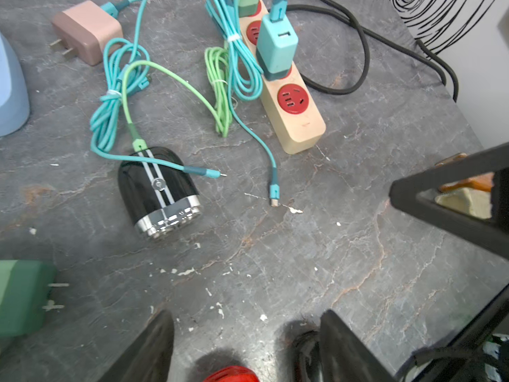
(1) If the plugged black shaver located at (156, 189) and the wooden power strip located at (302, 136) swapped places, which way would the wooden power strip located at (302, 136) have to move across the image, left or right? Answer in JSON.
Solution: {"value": "left"}
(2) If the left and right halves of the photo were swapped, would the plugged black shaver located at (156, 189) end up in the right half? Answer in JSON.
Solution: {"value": "yes"}
